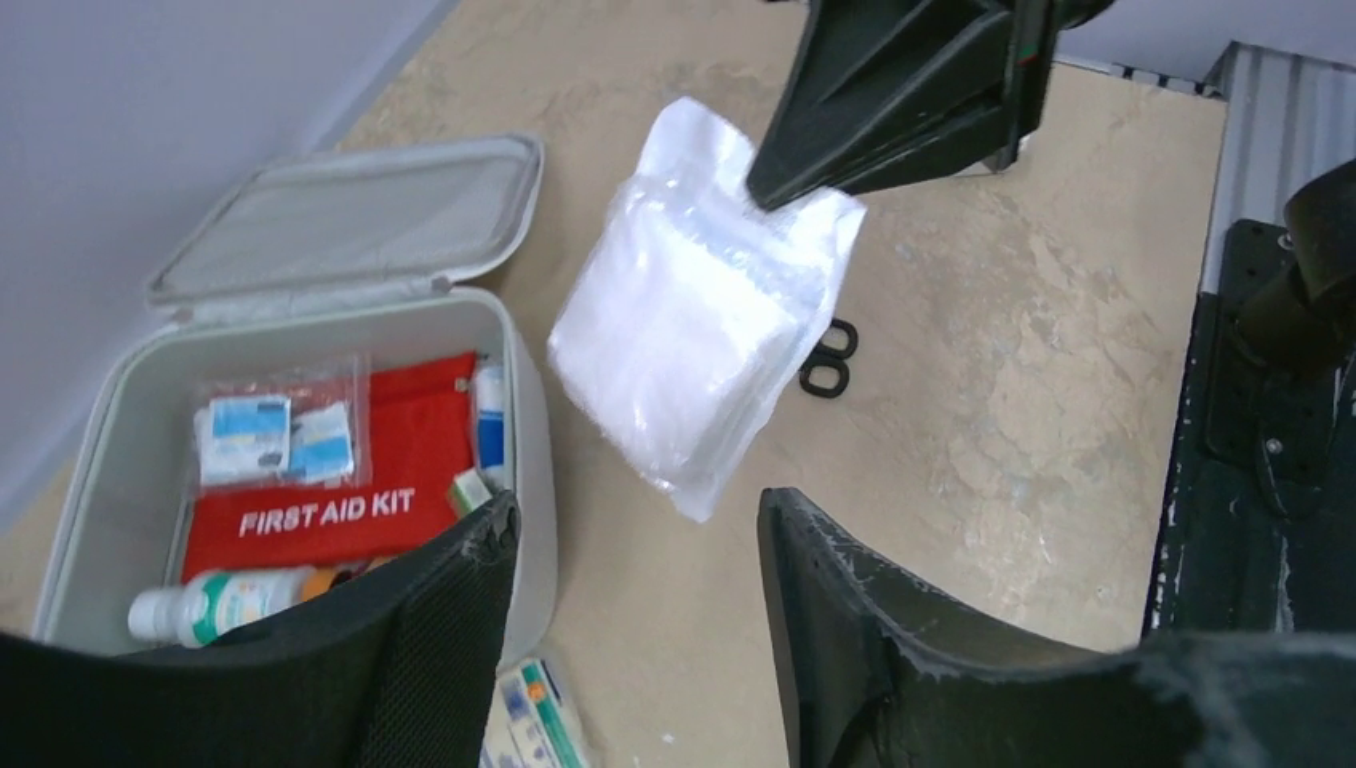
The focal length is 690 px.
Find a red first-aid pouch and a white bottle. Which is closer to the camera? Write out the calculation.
Red first-aid pouch: at (266, 527), depth ≈ 43.1 cm
White bottle: at (186, 615), depth ≈ 38.3 cm
Depths: 38.3 < 43.1
Closer to the camera: white bottle
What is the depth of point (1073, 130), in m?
0.57
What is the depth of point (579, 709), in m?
0.40
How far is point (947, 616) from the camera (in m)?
0.08
